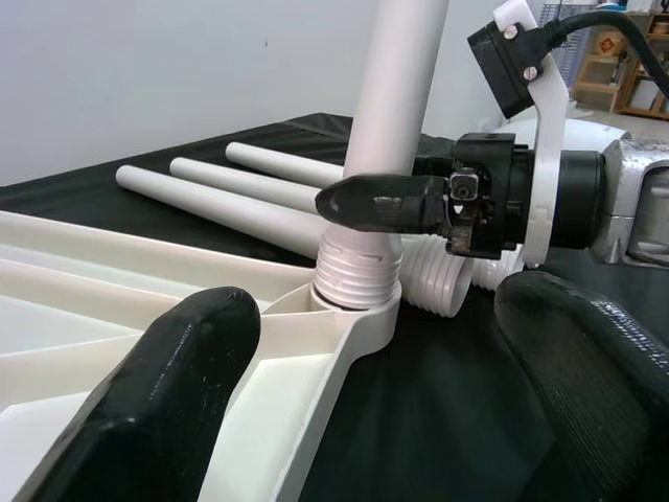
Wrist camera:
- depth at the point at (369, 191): 0.20m
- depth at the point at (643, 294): 0.32m
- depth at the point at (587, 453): 0.07m
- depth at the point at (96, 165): 0.57m
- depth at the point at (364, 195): 0.20m
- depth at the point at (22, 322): 0.26m
